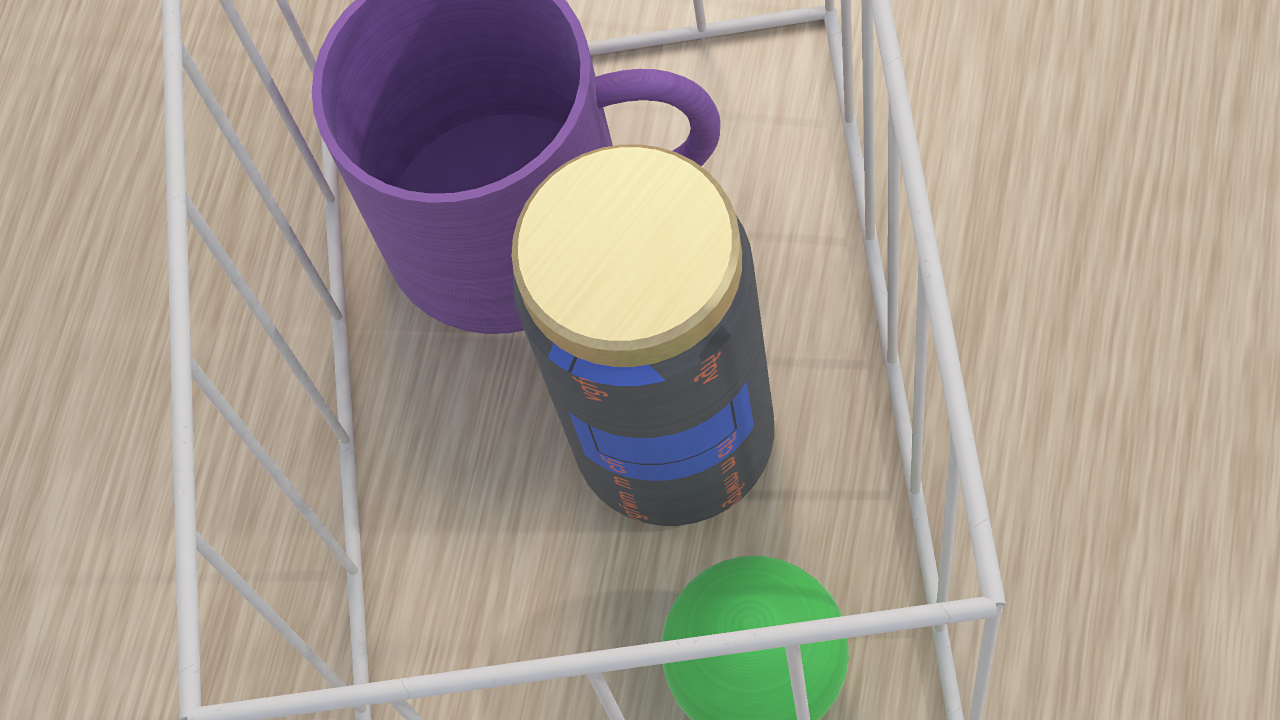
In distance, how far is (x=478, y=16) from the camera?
0.678 m

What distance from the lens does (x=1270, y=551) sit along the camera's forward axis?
2.132 feet

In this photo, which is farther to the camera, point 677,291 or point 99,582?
point 99,582

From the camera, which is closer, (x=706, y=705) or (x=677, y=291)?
(x=677, y=291)

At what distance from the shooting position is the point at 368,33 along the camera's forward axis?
2.171 feet

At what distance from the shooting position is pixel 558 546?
26.61 inches

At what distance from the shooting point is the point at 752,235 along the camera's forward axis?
712 millimetres

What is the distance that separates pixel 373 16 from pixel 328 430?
0.464 feet

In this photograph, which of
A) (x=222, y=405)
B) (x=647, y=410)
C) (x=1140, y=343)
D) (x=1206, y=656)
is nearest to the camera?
(x=222, y=405)

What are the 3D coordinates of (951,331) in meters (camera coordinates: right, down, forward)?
(0.073, -0.007, 0.488)

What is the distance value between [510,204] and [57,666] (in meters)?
0.218

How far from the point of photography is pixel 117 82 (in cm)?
76.5

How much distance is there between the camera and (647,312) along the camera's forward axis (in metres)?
0.544

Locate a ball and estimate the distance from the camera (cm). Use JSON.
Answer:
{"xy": [759, 672], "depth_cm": 59.8}

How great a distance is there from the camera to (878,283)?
694mm

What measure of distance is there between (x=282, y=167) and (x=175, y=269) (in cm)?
23.2

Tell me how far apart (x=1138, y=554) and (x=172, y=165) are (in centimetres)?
32.4

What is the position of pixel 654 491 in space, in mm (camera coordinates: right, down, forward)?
(4, 40, 638)
